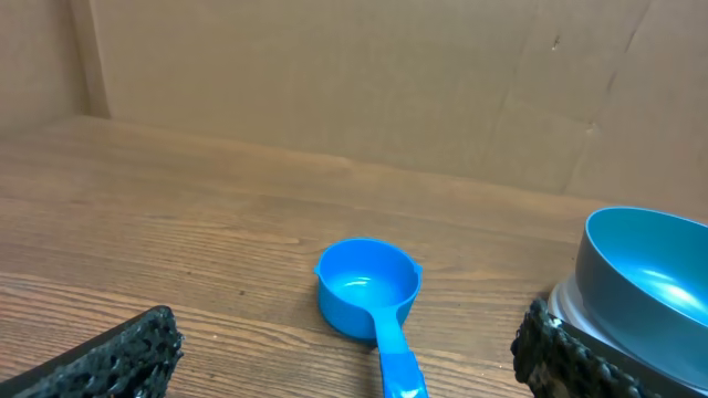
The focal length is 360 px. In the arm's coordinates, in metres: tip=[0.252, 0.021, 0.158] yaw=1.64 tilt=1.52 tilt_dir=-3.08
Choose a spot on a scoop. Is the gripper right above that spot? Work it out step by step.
Scoop: pixel (367, 271)
Spot straight below the gripper: below the picture
Offset right in the picture ≈ 0.034 m
Offset up in the picture ≈ 0.203 m
Picture right, in the arm's axes = (cos(yaw), sin(yaw)) = (cos(1.64), sin(1.64)) = (-0.069, 0.998)
Picture up, in the arm's axes = (-sin(yaw), cos(yaw)) = (-0.998, -0.069)
Move = offset right * picture right + offset up * picture up = 0.034 * (-0.069, 0.998) + 0.203 * (-0.998, -0.069) = (-0.205, 0.020) m
Target = tip + move = (0.252, 0.021) + (-0.205, 0.020) = (0.047, 0.041) m
Distance to move = sqrt((-0.205)^2 + 0.020^2) = 0.206 m
Lined up (within 0.02 m)? 0.206 >= 0.02, so no
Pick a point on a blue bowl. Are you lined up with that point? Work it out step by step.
Blue bowl: pixel (643, 255)
Spot straight below the gripper: below the picture
Offset right in the picture ≈ 0.298 m
Offset up in the picture ≈ 0.212 m
Picture right, in the arm's axes = (cos(yaw), sin(yaw)) = (cos(1.64), sin(1.64)) = (-0.069, 0.998)
Picture up, in the arm's axes = (-sin(yaw), cos(yaw)) = (-0.998, -0.069)
Move = offset right * picture right + offset up * picture up = 0.298 * (-0.069, 0.998) + 0.212 * (-0.998, -0.069) = (-0.232, 0.283) m
Target = tip + move = (0.252, 0.021) + (-0.232, 0.283) = (0.020, 0.304) m
Distance to move = sqrt((-0.232)^2 + 0.283^2) = 0.366 m
Lined up (within 0.02 m)? 0.366 >= 0.02, so no
